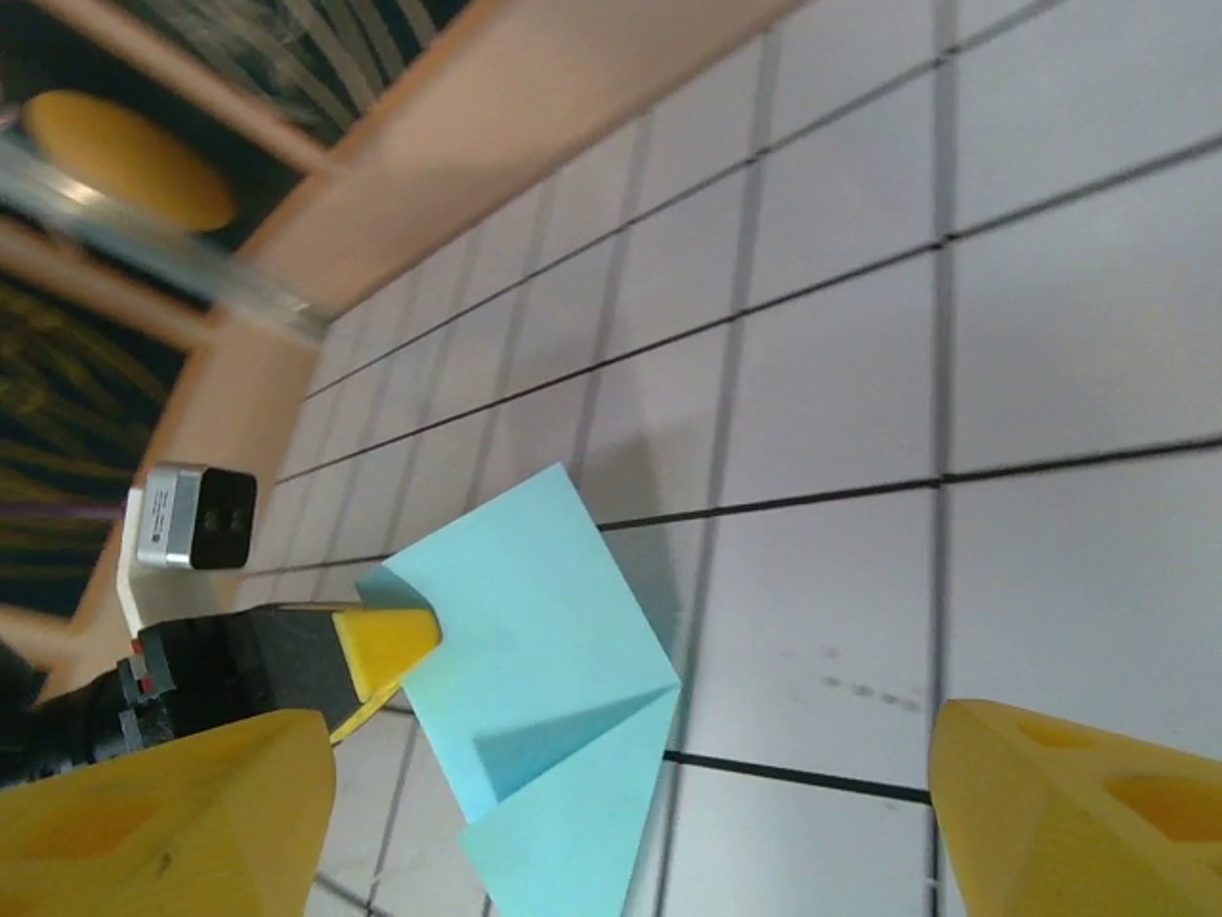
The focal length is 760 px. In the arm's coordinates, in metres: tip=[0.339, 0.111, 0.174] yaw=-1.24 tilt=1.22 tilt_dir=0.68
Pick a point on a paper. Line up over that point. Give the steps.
Paper: at (545, 696)
Going straight down, the gripper lands at: (1074, 868)
Error right in the picture ≈ -0.150 m
Error up in the picture ≈ 0.071 m
Picture right, in the arm's axes = (cos(yaw), sin(yaw)) = (cos(-1.24), sin(-1.24)) = (0.325, -0.946)
Picture up, in the arm's axes = (-sin(yaw), cos(yaw)) = (0.946, 0.325)
Move = error right × picture right + error up × picture up = -0.150 × (0.325, -0.946) + 0.071 × (0.946, 0.325) = (0.018, 0.165) m
Target = tip + move = (0.339, 0.111) + (0.018, 0.165) = (0.357, 0.276) m
Distance to move = √(0.018² + 0.165²) = 0.166 m
Already lined up (within 0.02 m)? 0.166 ≥ 0.02, so no
